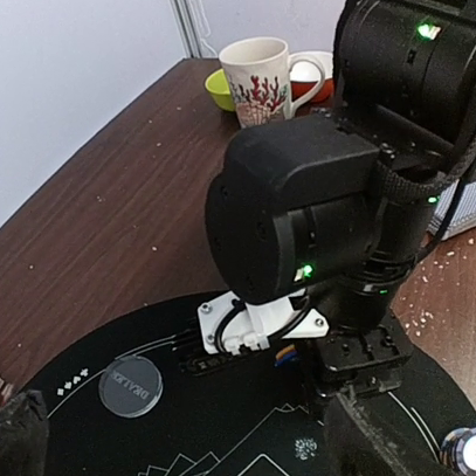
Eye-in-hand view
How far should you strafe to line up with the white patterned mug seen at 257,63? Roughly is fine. right: 8 centimeters
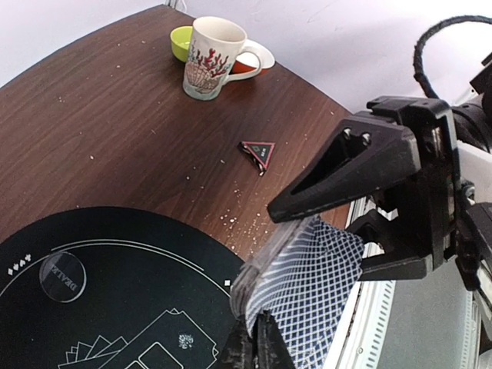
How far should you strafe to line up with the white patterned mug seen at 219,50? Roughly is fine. left: 6 centimeters
